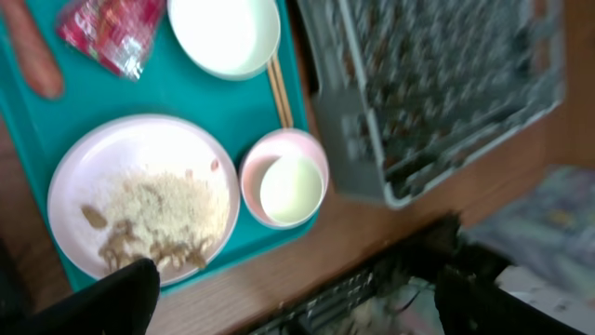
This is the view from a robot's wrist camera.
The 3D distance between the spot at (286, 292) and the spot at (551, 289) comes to 33.3 cm.
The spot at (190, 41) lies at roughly 29.7 cm from the camera.
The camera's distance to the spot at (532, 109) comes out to 57.6 cm.
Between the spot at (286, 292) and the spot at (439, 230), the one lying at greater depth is the spot at (439, 230).
